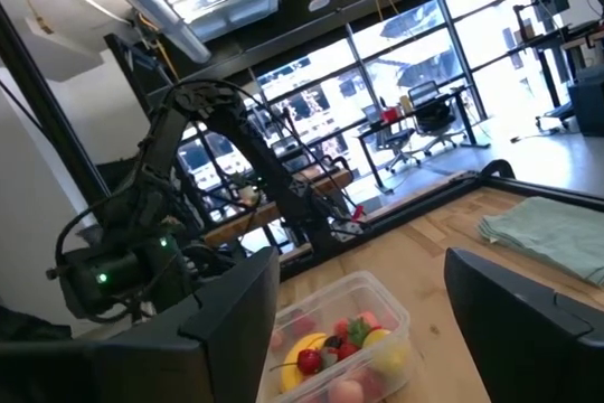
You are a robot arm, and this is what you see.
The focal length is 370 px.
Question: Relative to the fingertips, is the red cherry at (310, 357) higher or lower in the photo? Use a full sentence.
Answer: The red cherry at (310, 357) is lower in the photo.

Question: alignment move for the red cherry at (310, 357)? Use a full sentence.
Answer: You point straight at the red cherry at (310, 357) after moving 4.2 cm to the left and 23.9 cm down.

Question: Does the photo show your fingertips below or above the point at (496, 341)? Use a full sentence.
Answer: In the photo, the fingertips are above the point at (496, 341).

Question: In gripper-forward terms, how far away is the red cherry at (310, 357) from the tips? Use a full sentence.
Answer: The approach depth from the fingertips to the red cherry at (310, 357) is about 21.3 cm.

